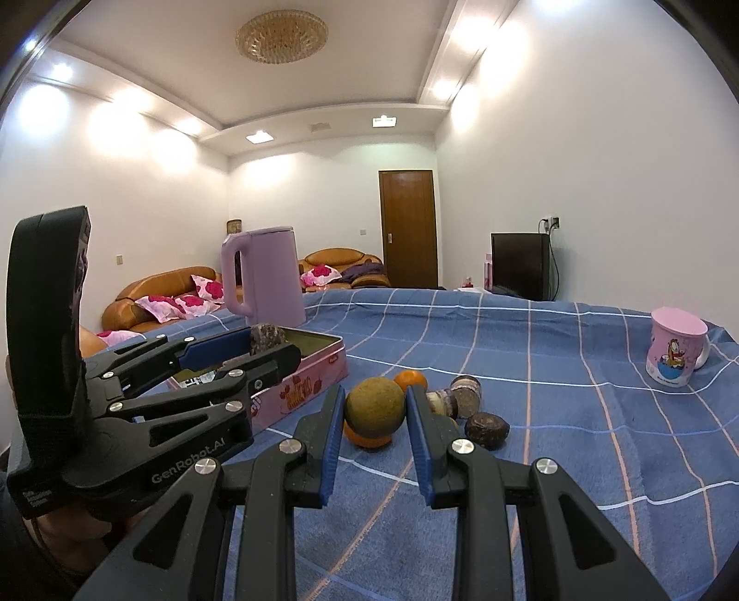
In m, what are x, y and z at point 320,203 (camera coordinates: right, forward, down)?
(-0.834, 4.283, -1.846)

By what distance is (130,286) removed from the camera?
2057mm

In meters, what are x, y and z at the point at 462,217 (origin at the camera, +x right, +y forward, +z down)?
(1.132, 3.304, -1.266)

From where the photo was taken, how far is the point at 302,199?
167.59 inches

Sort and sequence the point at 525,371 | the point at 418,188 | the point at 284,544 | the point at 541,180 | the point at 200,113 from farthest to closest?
the point at 418,188
the point at 200,113
the point at 541,180
the point at 525,371
the point at 284,544

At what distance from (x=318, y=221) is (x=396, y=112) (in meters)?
2.133

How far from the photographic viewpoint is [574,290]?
52.24 inches

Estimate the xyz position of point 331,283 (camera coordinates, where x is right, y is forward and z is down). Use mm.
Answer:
(-517, 3547, -432)

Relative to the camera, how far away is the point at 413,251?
14.876ft

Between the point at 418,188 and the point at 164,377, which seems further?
the point at 418,188

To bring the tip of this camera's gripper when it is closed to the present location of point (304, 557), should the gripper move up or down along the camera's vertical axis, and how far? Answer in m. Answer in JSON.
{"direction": "down", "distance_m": 0.103}

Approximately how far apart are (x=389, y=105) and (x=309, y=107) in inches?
42.59

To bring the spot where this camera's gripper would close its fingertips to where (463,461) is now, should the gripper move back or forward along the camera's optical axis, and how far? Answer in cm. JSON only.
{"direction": "back", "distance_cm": 6.0}

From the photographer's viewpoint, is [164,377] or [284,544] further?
[164,377]

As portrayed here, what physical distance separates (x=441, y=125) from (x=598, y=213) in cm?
344.1

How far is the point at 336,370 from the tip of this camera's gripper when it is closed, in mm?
217

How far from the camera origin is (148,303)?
1.897m

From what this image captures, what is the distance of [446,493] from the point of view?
62 millimetres

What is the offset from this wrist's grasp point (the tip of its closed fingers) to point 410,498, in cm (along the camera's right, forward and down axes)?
(2.5, 3.6, 8.7)

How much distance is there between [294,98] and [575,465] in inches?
159.89

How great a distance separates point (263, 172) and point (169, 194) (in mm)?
1857

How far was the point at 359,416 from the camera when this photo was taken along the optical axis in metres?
0.107

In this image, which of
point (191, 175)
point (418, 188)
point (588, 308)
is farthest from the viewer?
point (418, 188)

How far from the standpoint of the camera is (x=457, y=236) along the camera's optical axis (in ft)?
11.842

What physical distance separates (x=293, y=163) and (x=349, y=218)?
139.9cm

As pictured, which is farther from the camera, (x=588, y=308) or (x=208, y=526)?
(x=588, y=308)

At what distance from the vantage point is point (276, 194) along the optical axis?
4.222 m
